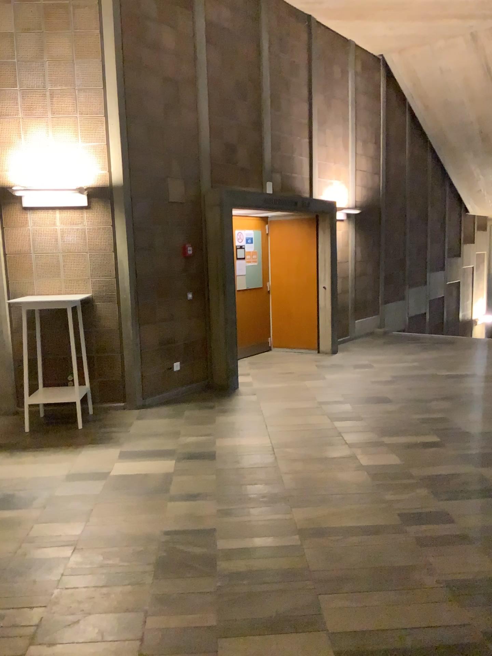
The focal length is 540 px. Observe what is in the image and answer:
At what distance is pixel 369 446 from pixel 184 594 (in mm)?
2190

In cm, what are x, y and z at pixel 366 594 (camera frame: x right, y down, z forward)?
(55, 123, 244)

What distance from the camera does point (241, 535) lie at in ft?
9.79

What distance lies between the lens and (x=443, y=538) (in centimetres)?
289

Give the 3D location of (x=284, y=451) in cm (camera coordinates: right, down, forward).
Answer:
(31, 101, 423)

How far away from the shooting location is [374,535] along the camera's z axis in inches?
116

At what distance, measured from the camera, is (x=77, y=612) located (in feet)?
7.79

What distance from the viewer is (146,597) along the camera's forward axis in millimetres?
2473

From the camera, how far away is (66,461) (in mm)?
4074

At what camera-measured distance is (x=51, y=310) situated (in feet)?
16.3

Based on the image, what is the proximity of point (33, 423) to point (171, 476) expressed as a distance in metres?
1.76

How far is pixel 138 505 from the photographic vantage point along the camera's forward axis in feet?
11.0

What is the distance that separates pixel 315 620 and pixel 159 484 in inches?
63.9

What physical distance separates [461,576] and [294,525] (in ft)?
2.95

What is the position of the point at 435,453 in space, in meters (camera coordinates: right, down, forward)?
(1.42, 0.99, 4.05)

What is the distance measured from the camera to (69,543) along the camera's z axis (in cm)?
293
